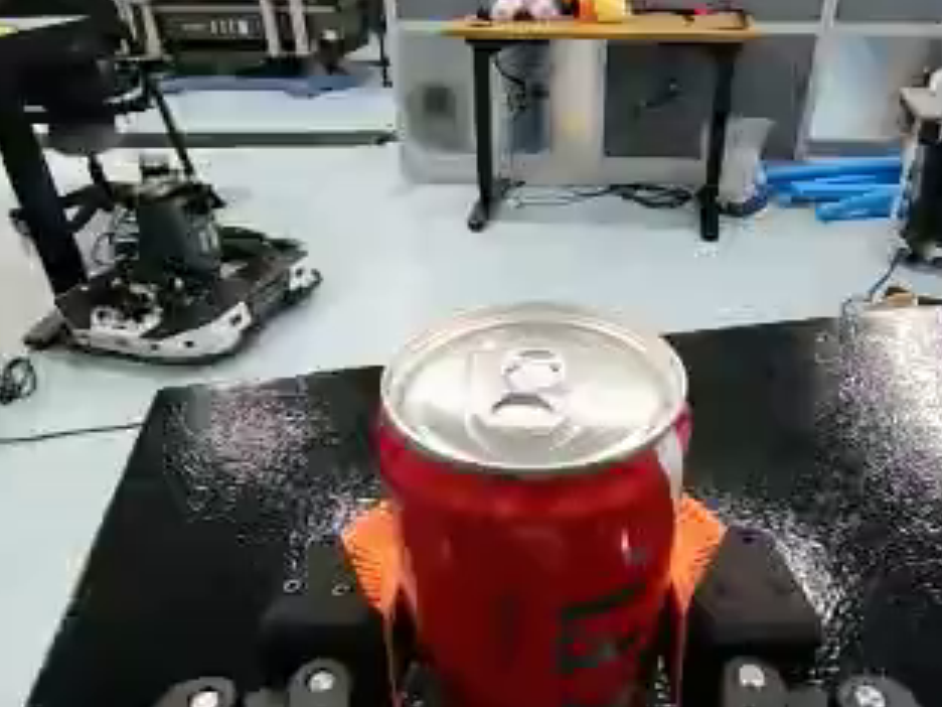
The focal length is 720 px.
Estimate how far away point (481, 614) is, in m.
0.13
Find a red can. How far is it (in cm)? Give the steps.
Pixel: (532, 436)
Edges: (406, 560), (668, 560)
Apparent size = 668 − 406 = 262 px
Real size ≈ 4.8 cm
Depth = focal length × real size / apparent size = 720 × 4.8 / 262 = 13.2 cm
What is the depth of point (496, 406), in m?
0.13
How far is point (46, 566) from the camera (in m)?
1.30
